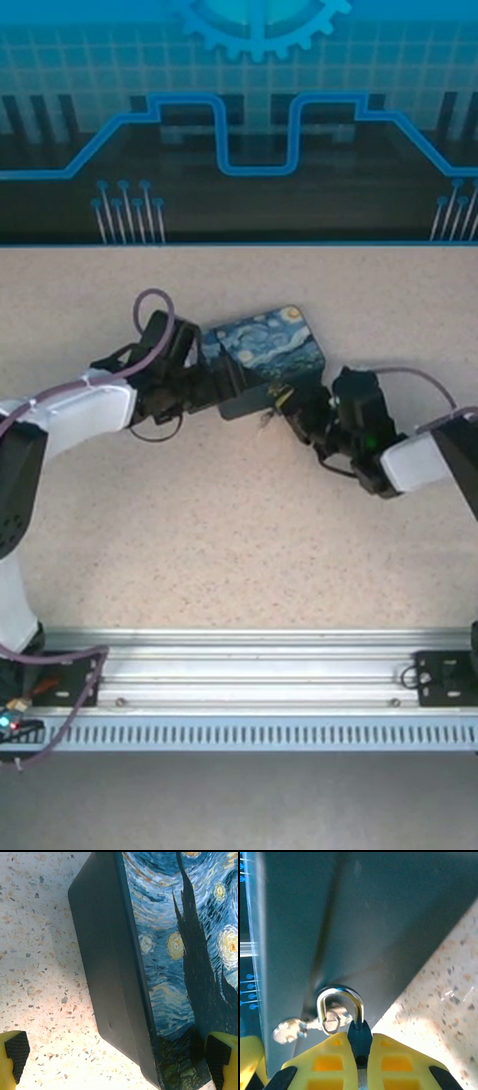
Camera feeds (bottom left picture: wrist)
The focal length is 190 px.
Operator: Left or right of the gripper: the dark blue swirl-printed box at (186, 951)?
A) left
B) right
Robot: B) right
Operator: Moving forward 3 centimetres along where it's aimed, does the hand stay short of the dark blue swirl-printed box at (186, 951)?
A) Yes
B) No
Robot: B) No
